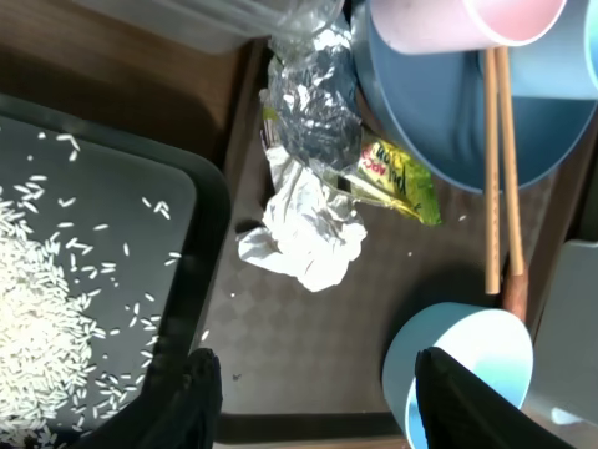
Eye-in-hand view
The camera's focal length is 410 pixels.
The planar move that aligns the end effector with the blue cup seen at [573, 70] is 144 millimeters right and 51 millimeters up.
The light-blue bowl seen at [445, 326] lies to the gripper's right.
Along the tool axis, the blue cup seen at [573, 70] sits beyond the tool tip by 167 millimeters.
Along where the gripper points, the separation between its tips and the light-blue bowl seen at [445, 326] is 140 millimeters.
